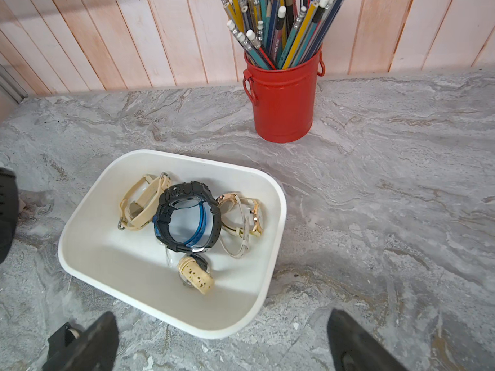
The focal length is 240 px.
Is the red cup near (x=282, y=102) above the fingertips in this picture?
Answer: yes
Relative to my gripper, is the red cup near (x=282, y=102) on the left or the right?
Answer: right
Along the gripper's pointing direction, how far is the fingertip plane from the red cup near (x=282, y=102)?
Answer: 27.3 centimeters
